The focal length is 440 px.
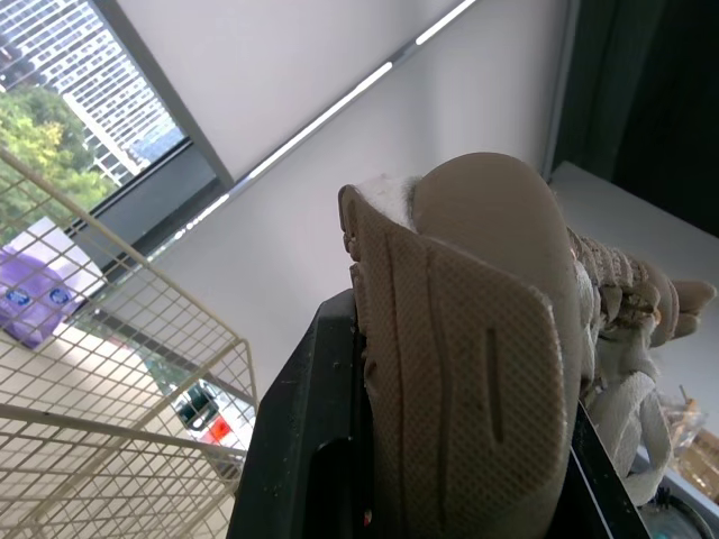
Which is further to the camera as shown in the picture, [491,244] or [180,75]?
[180,75]

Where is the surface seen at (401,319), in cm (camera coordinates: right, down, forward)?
(0.5, 0.7, 6.0)

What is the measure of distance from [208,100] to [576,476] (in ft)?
3.42

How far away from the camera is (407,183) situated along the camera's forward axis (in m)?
0.08

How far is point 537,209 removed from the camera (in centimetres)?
6.8

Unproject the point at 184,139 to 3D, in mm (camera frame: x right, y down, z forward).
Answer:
(-437, -308, 1093)

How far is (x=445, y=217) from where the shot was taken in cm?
6.8

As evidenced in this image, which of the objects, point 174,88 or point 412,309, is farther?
point 174,88

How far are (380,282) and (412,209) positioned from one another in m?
0.02

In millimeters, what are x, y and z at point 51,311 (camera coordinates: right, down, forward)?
(-332, 51, 468)

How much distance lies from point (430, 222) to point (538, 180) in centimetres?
2.1

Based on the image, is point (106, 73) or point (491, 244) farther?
point (106, 73)

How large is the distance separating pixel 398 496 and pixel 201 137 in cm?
105.6

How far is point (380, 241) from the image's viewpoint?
6.5 centimetres

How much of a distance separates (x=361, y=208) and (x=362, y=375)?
0.03 metres

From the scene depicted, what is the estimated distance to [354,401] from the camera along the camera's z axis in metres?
0.06

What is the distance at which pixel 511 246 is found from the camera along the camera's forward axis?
0.209 ft

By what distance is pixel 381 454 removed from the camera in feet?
0.20

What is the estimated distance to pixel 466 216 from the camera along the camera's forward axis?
0.221 ft

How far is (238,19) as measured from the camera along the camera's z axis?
906mm

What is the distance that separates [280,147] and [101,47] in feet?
1.44
